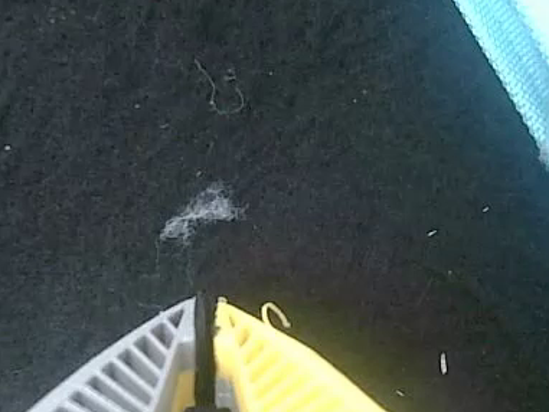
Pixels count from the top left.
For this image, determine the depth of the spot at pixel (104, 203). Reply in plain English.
Around 18.0 cm.
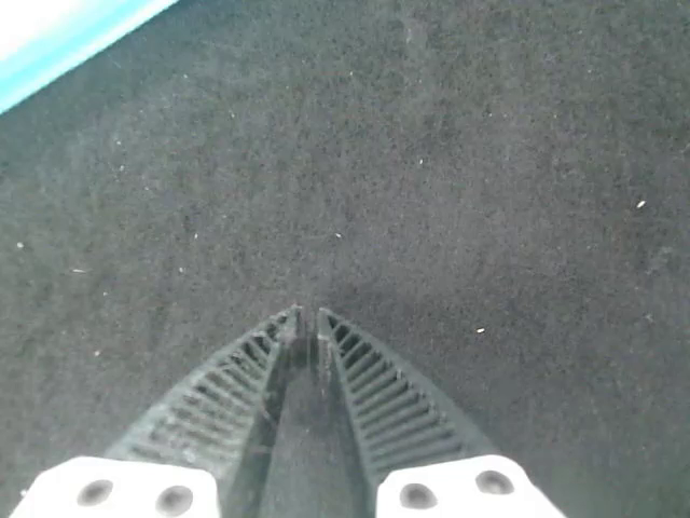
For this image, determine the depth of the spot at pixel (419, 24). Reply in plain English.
Around 15.8 cm.
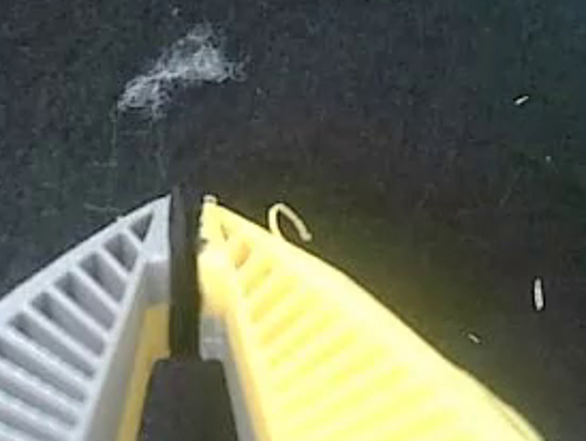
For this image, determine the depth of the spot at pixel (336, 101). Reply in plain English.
Around 18.2 cm.
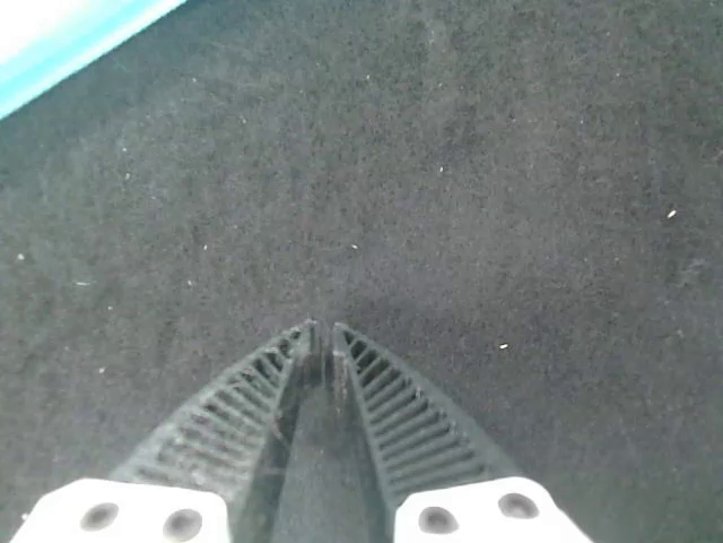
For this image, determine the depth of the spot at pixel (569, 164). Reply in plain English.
Around 15.2 cm.
